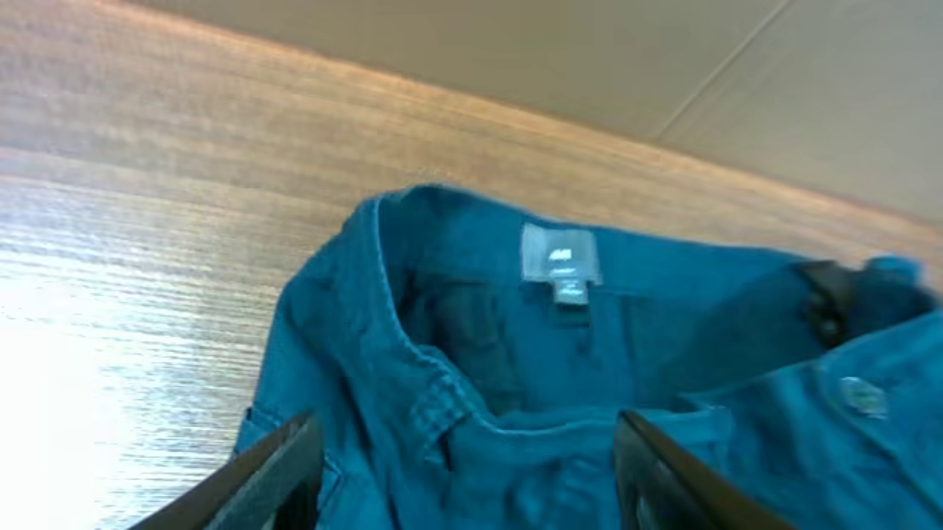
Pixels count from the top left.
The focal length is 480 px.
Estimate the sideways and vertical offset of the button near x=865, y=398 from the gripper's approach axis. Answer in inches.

Right 6.1 in, then down 2.2 in.

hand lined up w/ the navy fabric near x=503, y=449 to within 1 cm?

No.

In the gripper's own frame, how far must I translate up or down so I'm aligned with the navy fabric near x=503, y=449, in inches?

Down 1.3 in.

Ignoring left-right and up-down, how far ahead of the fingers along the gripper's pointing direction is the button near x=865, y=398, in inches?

2.9 in.

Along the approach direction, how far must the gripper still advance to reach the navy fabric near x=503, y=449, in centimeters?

2.7 cm.

